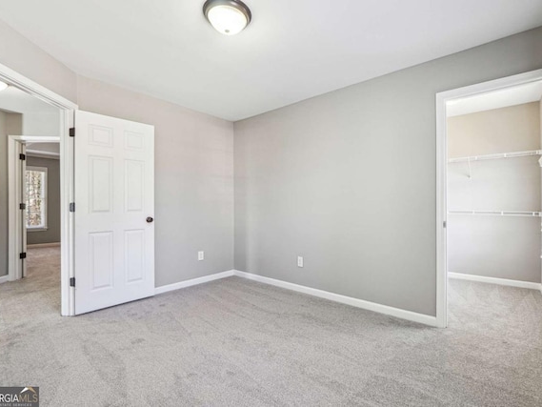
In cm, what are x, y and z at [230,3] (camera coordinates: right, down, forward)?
(-27, -133, 187)

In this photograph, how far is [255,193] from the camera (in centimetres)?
431

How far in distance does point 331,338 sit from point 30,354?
2.35 meters

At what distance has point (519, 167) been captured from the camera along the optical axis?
149 inches

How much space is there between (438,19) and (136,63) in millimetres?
2660

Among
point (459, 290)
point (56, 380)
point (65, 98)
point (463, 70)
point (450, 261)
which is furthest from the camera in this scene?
point (450, 261)

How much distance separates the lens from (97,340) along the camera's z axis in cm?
241

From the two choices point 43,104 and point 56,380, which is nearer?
point 56,380

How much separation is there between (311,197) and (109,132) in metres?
2.46

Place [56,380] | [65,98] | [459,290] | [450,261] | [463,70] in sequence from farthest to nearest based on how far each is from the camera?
[450,261] > [459,290] > [65,98] > [463,70] > [56,380]

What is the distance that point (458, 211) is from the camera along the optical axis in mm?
4269

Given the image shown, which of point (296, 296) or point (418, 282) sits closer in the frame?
point (418, 282)

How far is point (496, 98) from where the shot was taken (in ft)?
11.7

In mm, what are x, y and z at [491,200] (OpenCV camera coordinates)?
(3259, -43, 4009)

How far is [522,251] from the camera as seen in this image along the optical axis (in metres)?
3.71

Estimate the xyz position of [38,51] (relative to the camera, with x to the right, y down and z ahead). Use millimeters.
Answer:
(-2038, -1332, 2557)

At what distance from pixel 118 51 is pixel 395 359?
3.45 metres

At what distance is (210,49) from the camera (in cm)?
250

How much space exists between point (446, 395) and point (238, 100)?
3562 millimetres

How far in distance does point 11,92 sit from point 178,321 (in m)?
3.66

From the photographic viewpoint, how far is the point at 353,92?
3156mm

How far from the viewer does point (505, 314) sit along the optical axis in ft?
9.16
